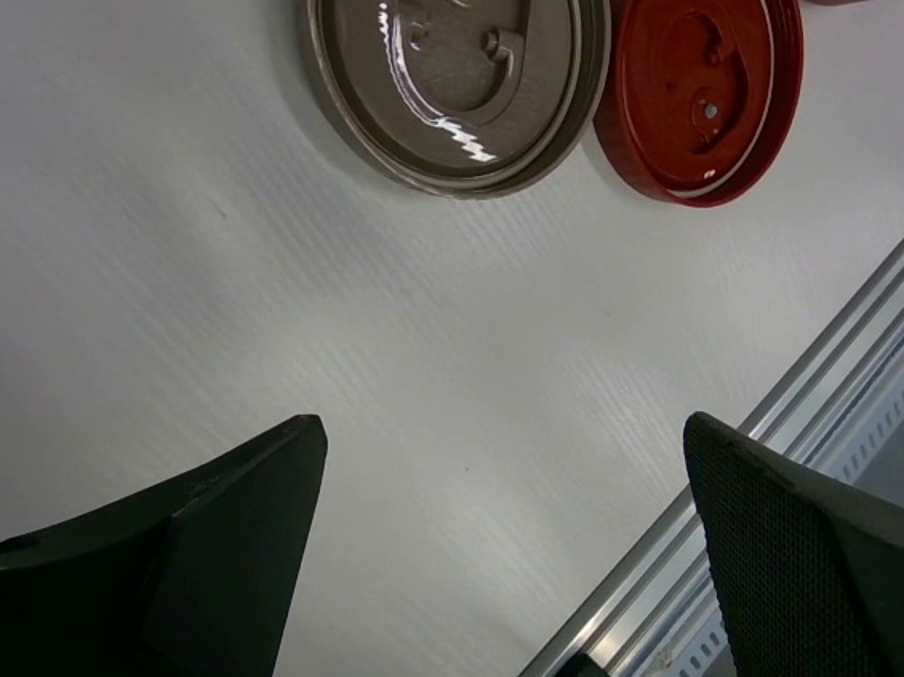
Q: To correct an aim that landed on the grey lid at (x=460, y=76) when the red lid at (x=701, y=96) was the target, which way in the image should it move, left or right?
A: right
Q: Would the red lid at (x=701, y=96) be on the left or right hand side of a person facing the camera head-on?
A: left
